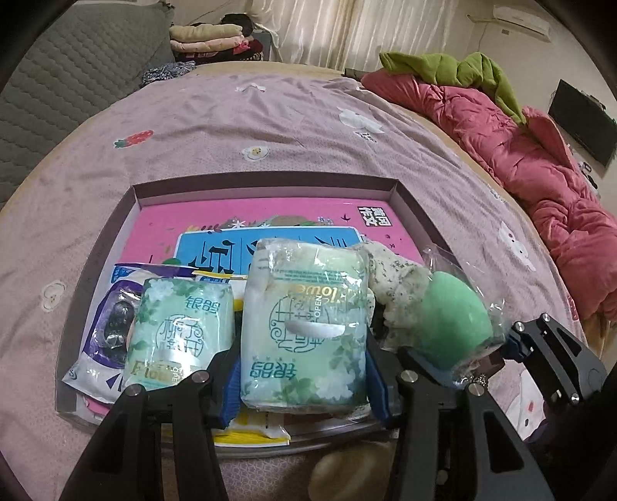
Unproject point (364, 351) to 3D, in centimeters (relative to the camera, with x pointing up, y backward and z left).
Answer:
(-3.5, -9.6, -2.5)

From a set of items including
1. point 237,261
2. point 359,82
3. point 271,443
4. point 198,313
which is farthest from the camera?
point 359,82

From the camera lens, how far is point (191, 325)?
10.2 cm

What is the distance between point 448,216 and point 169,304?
1.042ft

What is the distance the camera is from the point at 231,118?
1.107 feet

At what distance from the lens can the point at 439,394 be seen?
2.56 inches

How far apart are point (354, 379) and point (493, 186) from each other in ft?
2.08

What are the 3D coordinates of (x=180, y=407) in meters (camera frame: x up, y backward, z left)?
(-0.044, -0.059, 0.040)

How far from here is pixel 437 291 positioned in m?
0.10

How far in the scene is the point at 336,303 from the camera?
0.333 ft

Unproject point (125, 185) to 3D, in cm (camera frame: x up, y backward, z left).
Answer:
(10.5, -22.0, 22.7)

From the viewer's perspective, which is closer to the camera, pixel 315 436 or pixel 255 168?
pixel 315 436

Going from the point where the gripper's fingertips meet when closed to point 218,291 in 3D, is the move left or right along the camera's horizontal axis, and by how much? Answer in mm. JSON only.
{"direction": "left", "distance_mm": 46}

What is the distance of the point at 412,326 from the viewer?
109mm

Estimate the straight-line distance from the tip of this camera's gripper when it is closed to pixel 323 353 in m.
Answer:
0.04

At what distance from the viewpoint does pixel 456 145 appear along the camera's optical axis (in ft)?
1.84

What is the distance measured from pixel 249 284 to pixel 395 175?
28.0 centimetres

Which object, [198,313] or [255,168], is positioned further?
[255,168]

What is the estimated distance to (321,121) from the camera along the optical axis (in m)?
0.38

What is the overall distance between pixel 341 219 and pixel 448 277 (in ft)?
0.46

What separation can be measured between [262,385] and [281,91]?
639 mm

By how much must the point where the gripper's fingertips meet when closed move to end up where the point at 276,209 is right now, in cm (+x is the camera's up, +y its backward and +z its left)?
(9.4, -9.8, 2.9)

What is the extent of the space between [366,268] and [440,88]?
955 millimetres

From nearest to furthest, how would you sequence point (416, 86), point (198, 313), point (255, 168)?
point (198, 313)
point (255, 168)
point (416, 86)

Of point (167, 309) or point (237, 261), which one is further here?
point (237, 261)

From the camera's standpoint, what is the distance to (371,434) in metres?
0.09

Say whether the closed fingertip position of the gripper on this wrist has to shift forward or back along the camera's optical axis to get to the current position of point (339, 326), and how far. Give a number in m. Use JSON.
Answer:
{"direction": "back", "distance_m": 0.033}
